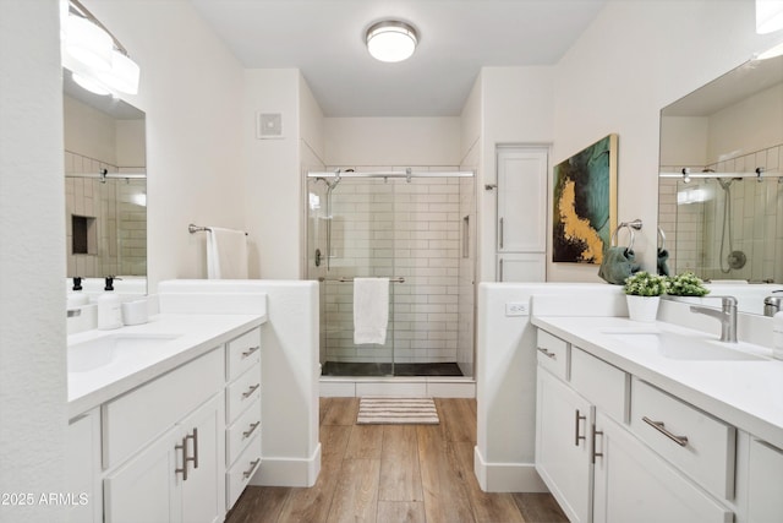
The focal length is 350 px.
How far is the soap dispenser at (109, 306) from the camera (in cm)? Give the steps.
Edge pixels: (108, 276), (110, 329)
Real span ≈ 21.5 cm
Apparent span = √((110 - 108)² + (329 - 276)²) = 53 px
Depth = focal length · real span / apparent span = 350 · 21.5 / 53 = 142.0 cm
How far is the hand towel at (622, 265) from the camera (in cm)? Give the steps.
Edge pixels: (599, 266), (641, 266)
Real span ≈ 21.3 cm
Apparent span = 641 - 599 = 42 px
Depth = focal length · real span / apparent span = 350 · 21.3 / 42 = 177.5 cm
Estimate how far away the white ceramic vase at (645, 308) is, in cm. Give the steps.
Edge pixels: (626, 304), (659, 304)
Real span ≈ 14.8 cm
Apparent span = 659 - 626 = 33 px
Depth = focal length · real span / apparent span = 350 · 14.8 / 33 = 157.0 cm
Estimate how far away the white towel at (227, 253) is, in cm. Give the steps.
Edge pixels: (226, 228), (226, 279)
Real span ≈ 32.4 cm
Apparent span = 279 - 228 = 51 px
Depth = focal length · real span / apparent span = 350 · 32.4 / 51 = 222.4 cm
